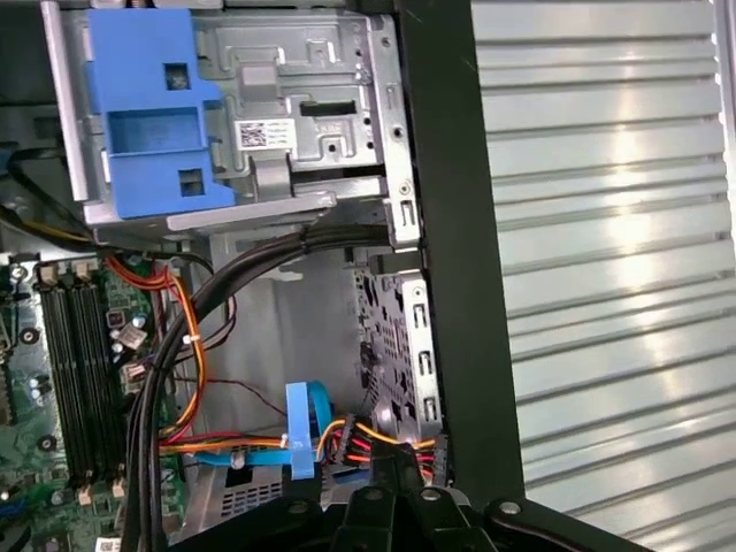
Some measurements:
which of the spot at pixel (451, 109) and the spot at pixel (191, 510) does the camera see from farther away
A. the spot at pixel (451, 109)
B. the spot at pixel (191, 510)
B
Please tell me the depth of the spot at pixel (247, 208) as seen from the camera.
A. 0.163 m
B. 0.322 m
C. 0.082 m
A
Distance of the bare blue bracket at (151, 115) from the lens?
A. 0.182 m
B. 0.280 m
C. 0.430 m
A
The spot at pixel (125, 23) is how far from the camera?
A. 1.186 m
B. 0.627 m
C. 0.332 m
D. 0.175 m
D
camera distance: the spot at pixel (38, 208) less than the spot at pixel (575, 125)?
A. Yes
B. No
A
